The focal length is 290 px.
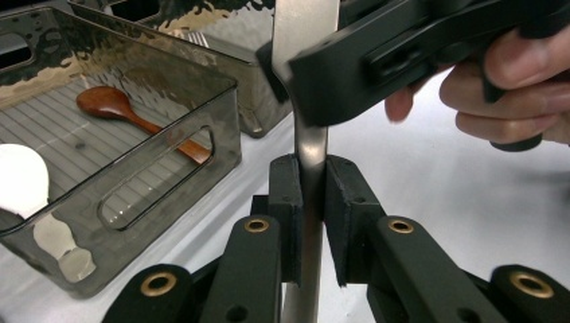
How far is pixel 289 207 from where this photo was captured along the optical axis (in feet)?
0.234

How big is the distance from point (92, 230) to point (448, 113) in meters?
0.341

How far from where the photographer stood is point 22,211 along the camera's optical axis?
0.194 metres

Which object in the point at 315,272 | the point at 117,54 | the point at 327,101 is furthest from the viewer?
the point at 117,54

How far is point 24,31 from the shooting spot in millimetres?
292

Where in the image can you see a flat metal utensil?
[309,144]

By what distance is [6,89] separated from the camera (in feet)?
0.967

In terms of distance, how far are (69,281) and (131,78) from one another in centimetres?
20.3

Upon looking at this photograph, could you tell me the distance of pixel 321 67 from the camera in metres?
0.067

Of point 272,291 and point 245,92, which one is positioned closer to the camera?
point 272,291

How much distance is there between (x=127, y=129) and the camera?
0.278m

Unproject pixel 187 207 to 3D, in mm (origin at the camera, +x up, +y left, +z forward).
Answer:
(-34, 72, 214)

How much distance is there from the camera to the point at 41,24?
0.979 ft

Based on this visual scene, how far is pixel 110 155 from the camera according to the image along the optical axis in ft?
0.831

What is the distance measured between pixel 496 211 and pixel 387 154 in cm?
9.6

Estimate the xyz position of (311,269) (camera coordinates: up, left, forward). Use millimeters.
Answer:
(-35, -8, 94)

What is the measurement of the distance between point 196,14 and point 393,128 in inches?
12.88
